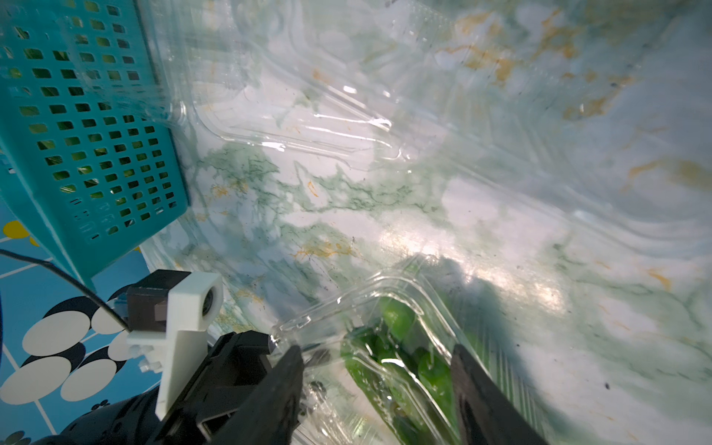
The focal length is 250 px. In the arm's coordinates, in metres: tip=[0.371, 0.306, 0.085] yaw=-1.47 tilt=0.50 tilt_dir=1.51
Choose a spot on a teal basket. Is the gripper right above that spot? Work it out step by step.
Teal basket: pixel (92, 189)
Going straight down, the gripper lands at: (425, 264)
Error right in the image ~ -0.263 m
Error up in the image ~ 0.026 m
Image right, in the arm's axes = (cos(yaw), sin(yaw)) = (cos(-1.47), sin(-1.47)) = (0.101, -0.995)
Image up, in the arm's axes = (-sin(yaw), cos(yaw)) = (0.995, 0.101)
Move = error right * image right + error up * image up = -0.263 * (0.101, -0.995) + 0.026 * (0.995, 0.101) = (-0.001, 0.264) m
Goal = tip + move = (0.371, 0.306) + (-0.001, 0.264) = (0.370, 0.570) m
Distance to move = sqrt((-0.001)**2 + 0.264**2) = 0.264 m
Lined up (within 0.02 m)? 0.264 >= 0.02, so no
